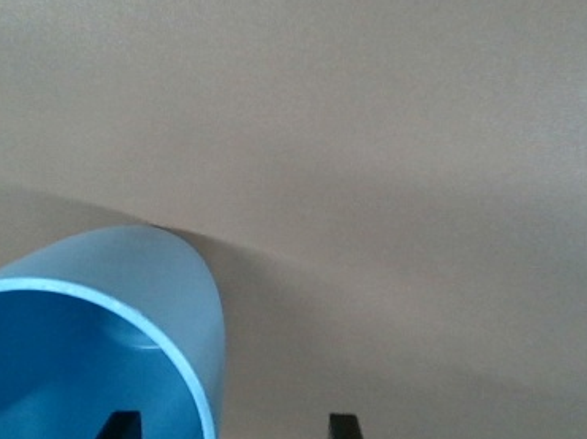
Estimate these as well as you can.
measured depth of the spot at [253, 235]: 23.1 cm
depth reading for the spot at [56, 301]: 21.7 cm
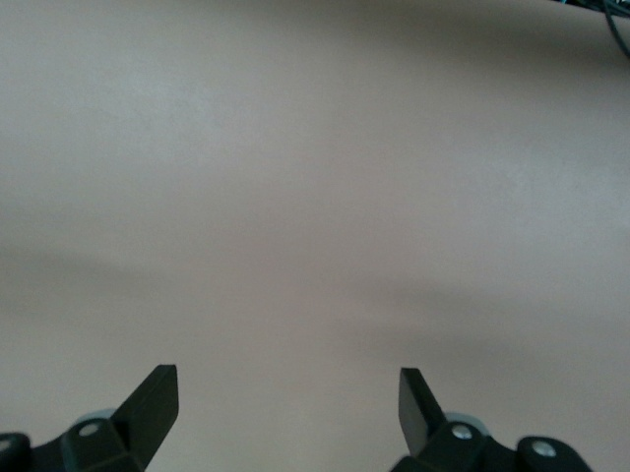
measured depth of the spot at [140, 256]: 58.6 cm
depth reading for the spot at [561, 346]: 60.2 cm
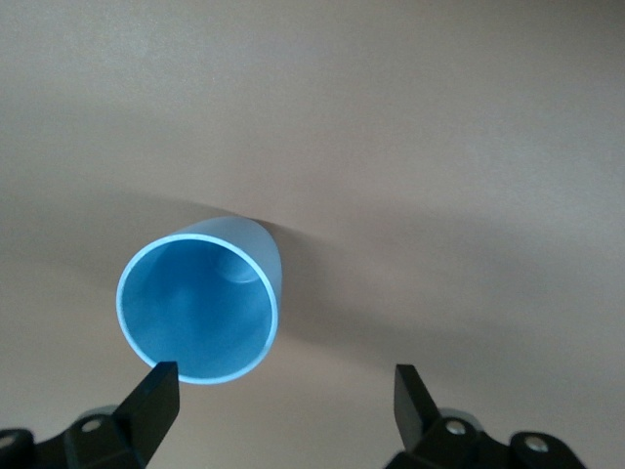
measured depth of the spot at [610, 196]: 26.8 cm
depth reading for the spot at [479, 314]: 29.0 cm
